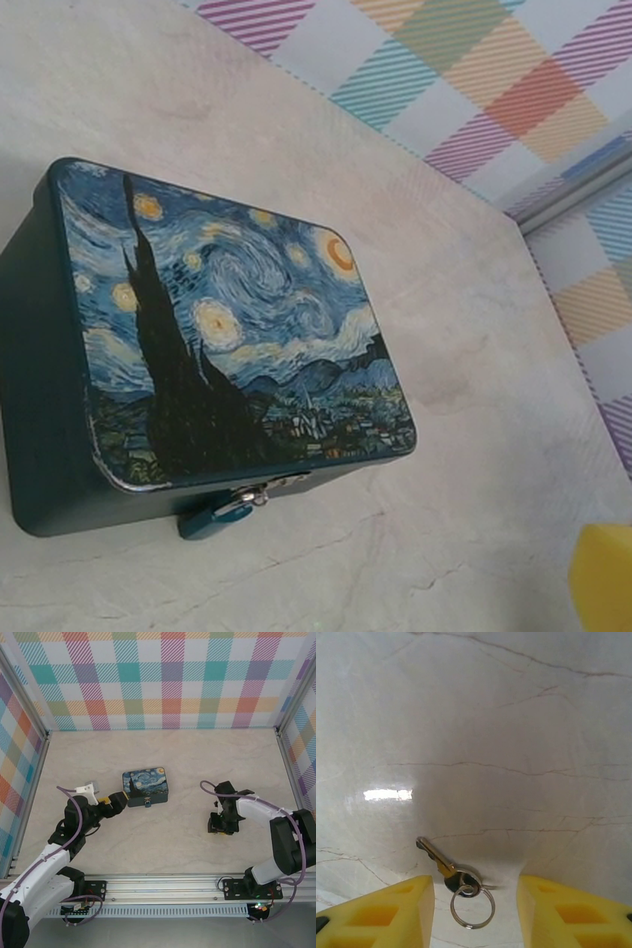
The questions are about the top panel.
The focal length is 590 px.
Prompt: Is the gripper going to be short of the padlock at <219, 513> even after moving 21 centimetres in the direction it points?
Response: nope

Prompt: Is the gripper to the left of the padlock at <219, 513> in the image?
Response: nope

